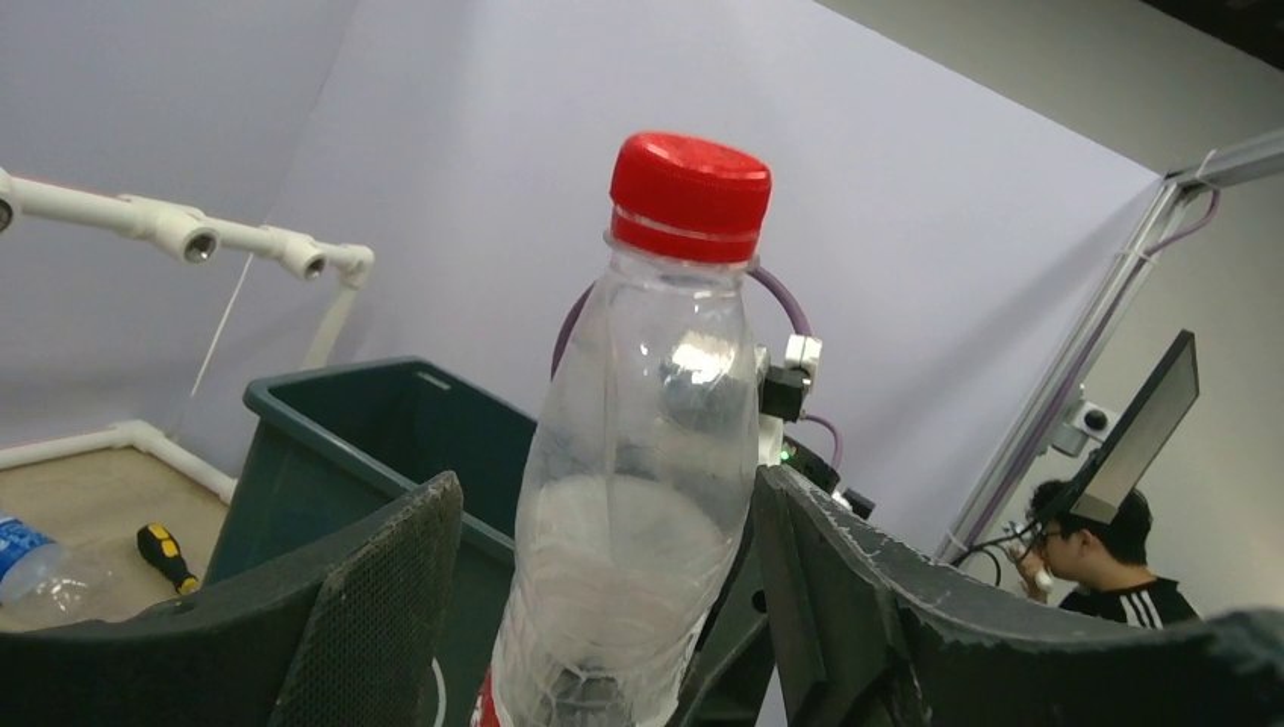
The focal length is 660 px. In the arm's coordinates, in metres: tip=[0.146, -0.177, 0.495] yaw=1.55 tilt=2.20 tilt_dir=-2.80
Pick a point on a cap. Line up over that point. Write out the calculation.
Cap: at (688, 182)
Going straight down, the gripper lands at: (580, 547)
Gap right in the image ≈ -0.016 m (measured parallel to the ground, though from here the point appears right of the landing spot)
Gap up in the image ≈ -0.018 m (measured parallel to the ground, though from here the point appears above the landing spot)
Image right, in the arm's axes = (cos(yaw), sin(yaw)) = (cos(1.55), sin(1.55)) = (0.021, 1.000)
Image up, in the arm's axes = (-sin(yaw), cos(yaw)) = (-1.000, 0.021)
Move = gap right * image right + gap up * image up = -0.016 * (0.021, 1.000) + (-0.018) * (-1.000, 0.021) = (0.018, -0.016) m
Goal = tip + move = (0.146, -0.177) + (0.018, -0.016) = (0.164, -0.193) m
Length of the move = sqrt(0.018^2 + (-0.016)^2) = 0.024 m
Already lined up (within 0.02 m)? 0.024 >= 0.02, so no
